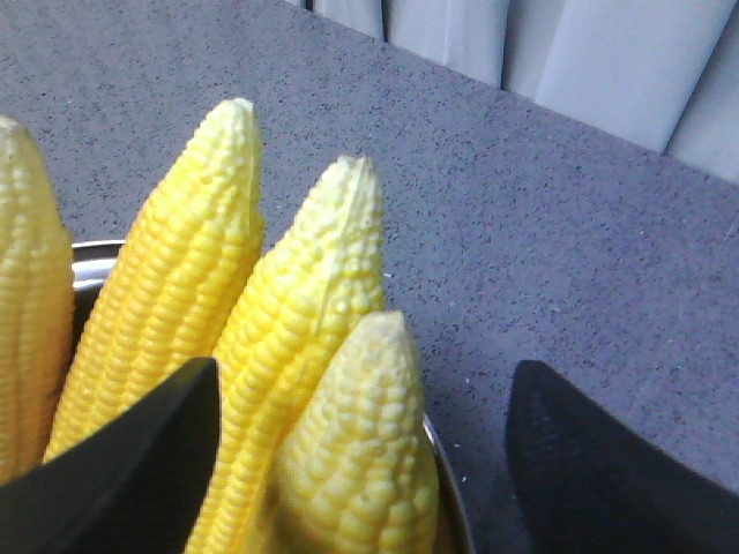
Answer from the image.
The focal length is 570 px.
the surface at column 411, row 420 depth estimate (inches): 4.4
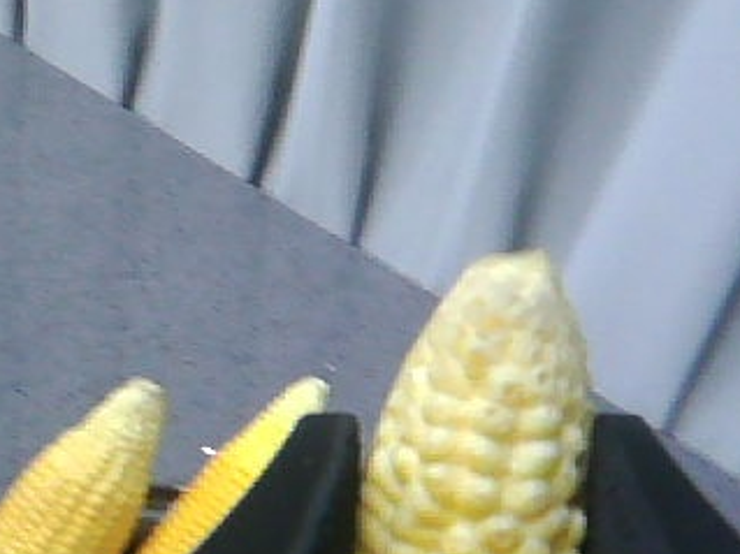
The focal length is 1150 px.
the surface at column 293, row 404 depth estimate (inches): 16.4
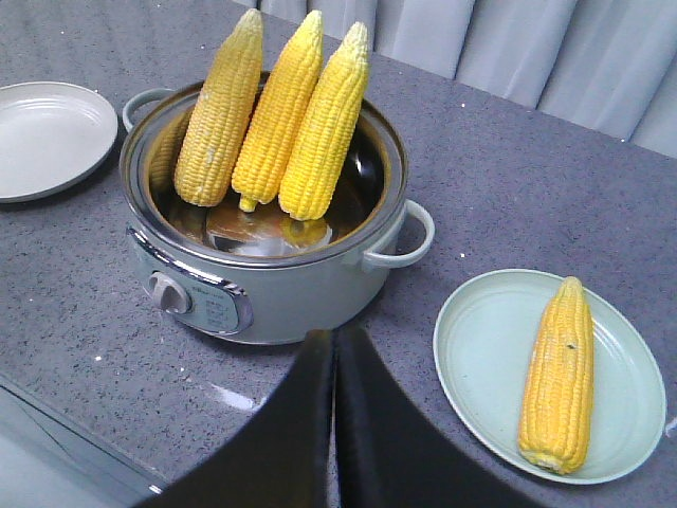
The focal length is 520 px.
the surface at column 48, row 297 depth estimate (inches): 19.3
